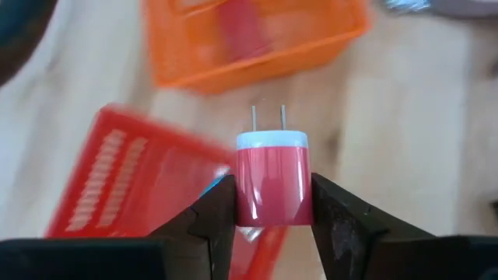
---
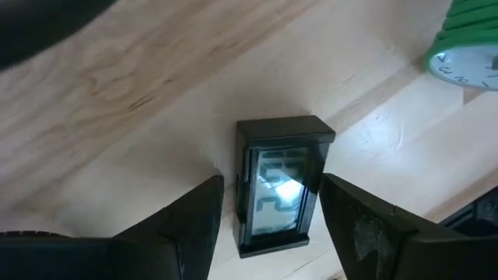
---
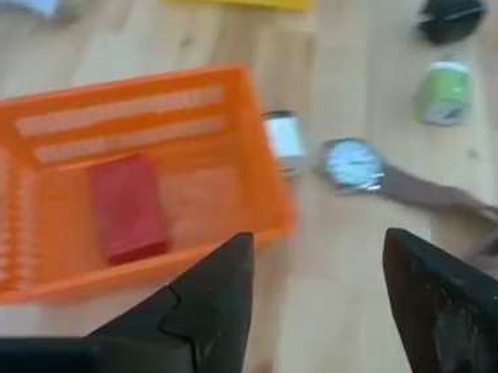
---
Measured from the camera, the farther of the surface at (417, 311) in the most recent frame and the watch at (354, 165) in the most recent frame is the watch at (354, 165) in the most recent frame.
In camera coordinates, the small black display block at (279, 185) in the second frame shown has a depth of 4.0 in.
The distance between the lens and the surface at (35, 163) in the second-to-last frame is 3.3 in.
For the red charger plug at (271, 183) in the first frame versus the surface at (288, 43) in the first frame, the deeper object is the surface at (288, 43) in the first frame.
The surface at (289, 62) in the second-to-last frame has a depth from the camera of 3.6 in.
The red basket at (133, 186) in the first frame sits 8.9 in from the camera.
